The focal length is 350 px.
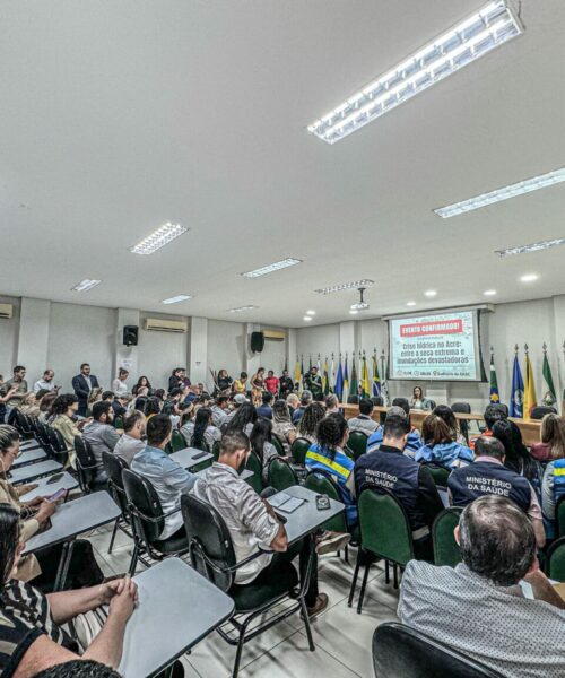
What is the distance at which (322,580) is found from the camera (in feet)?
8.48

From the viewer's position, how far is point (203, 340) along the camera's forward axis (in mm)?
10914

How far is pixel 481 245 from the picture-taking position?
4.52 meters

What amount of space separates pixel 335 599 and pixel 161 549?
1.22 metres

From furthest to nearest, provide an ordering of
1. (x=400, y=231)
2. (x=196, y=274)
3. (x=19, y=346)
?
(x=19, y=346) > (x=196, y=274) > (x=400, y=231)

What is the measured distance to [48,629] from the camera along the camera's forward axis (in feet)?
3.43

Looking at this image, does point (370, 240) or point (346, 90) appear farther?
point (370, 240)

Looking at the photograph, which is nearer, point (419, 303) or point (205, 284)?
point (205, 284)

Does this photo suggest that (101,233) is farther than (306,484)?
Yes

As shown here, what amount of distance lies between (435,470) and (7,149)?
402cm

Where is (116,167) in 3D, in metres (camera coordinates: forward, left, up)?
(2.76, 1.32, 1.36)

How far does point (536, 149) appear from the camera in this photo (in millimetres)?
2484

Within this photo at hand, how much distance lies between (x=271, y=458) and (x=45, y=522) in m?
1.79

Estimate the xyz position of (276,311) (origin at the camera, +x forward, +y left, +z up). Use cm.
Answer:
(995, 18, 79)

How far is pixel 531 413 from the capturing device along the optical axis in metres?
6.12

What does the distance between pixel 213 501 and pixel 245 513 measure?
0.21m

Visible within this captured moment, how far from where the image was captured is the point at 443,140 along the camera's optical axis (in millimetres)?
2383

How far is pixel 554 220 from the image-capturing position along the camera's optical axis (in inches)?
148

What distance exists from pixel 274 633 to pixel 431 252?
4535 millimetres

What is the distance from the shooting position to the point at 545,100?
201 cm

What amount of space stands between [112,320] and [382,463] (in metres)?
8.89

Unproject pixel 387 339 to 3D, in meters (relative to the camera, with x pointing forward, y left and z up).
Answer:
(10.66, -3.21, -0.02)

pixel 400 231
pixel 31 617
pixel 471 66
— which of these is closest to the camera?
pixel 31 617
